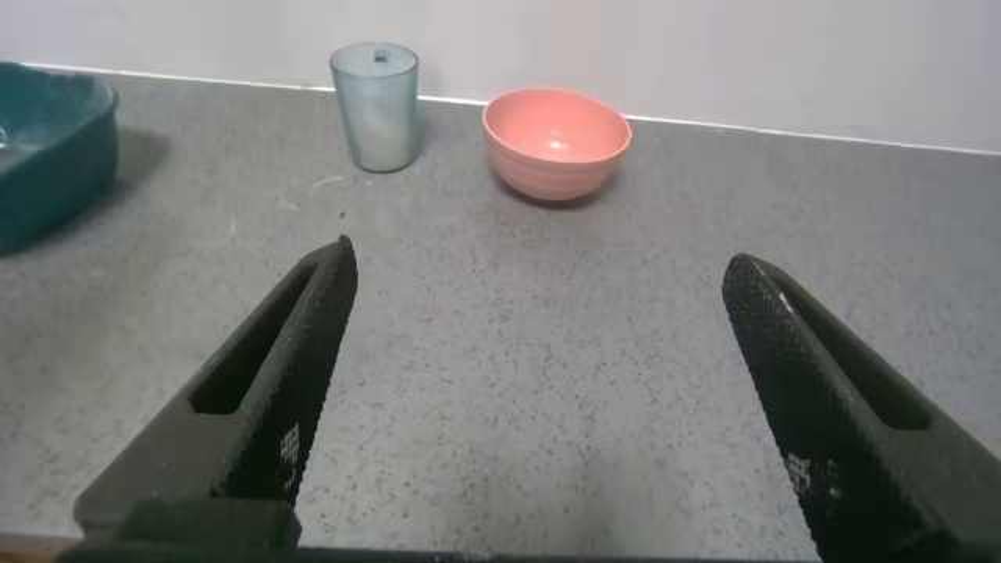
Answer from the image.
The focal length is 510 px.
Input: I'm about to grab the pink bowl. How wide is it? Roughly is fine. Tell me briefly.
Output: Around 14cm across.
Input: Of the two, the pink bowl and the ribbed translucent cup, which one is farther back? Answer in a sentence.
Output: The pink bowl is further away.
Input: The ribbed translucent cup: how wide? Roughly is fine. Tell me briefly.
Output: Roughly 7cm.
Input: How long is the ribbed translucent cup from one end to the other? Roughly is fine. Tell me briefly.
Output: Estimated 13cm.
